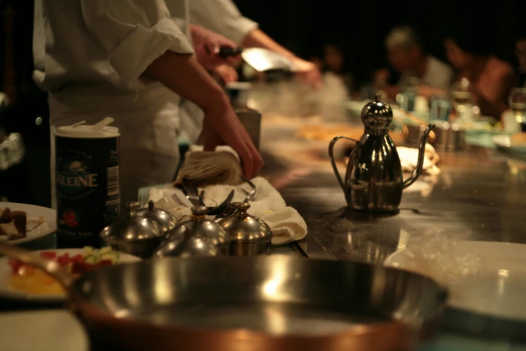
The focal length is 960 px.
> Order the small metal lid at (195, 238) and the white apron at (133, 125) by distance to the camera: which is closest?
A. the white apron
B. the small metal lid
B. the small metal lid
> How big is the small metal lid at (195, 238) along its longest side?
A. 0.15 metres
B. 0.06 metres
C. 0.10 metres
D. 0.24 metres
C. 0.10 metres
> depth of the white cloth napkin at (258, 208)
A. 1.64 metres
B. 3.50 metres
A. 1.64 metres
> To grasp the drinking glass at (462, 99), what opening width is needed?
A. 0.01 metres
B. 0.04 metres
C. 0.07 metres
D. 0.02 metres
C. 0.07 metres
